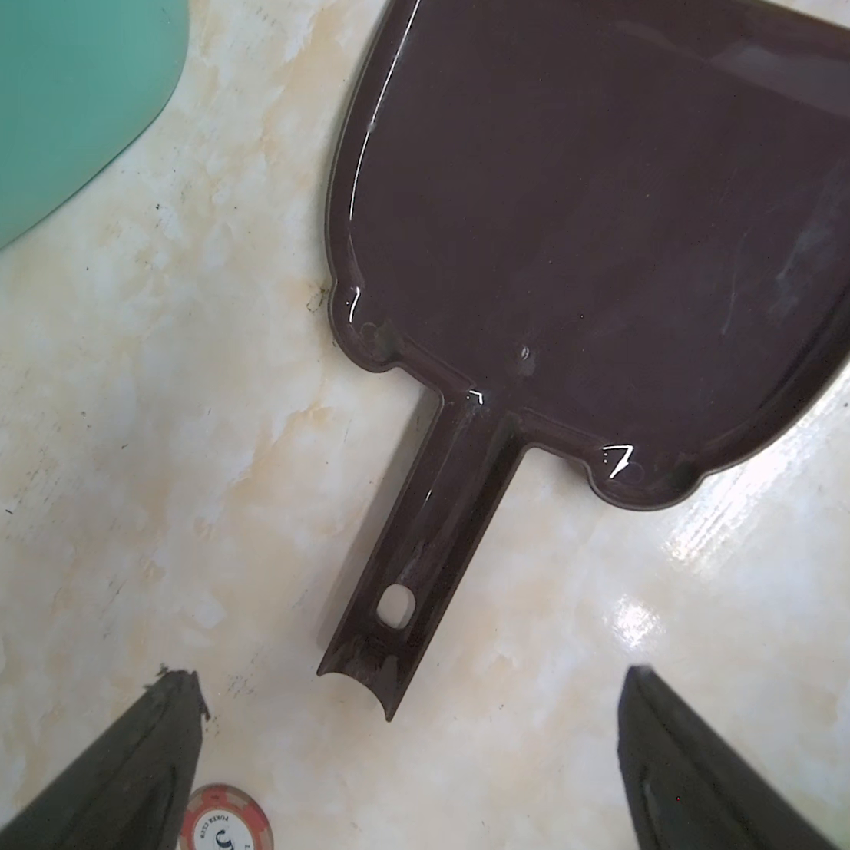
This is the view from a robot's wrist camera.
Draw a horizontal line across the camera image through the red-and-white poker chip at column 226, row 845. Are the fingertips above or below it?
The fingertips appear above the red-and-white poker chip at column 226, row 845 in the camera image.
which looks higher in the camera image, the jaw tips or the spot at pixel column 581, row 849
The jaw tips are higher in the camera image.
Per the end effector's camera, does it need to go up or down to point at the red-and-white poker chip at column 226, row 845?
In the gripper's camera frame, the direction toward the red-and-white poker chip at column 226, row 845 is down.
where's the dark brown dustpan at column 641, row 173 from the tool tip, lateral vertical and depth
The displacement from the fingertips to the dark brown dustpan at column 641, row 173 in the end-effector frame is 3.0 in to the right, 3.0 in up and 4.5 in forward.
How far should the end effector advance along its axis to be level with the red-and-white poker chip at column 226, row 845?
The gripper's remaining advance to be level with the red-and-white poker chip at column 226, row 845 is 2.0 in.
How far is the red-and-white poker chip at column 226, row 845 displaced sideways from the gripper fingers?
The side offset from the fingertips to the red-and-white poker chip at column 226, row 845 works out to 2.7 in to the left.
